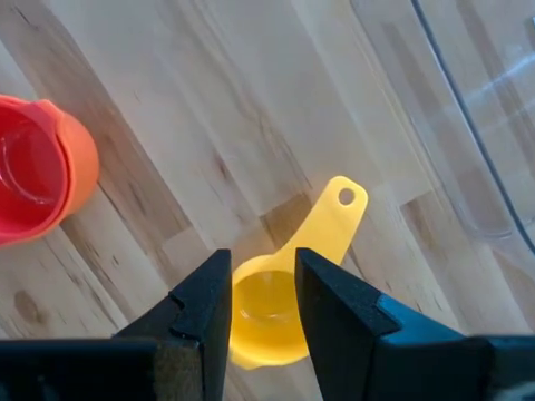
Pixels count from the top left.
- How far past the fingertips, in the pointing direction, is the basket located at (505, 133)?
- Approximately 0.147m
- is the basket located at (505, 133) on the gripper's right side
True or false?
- True
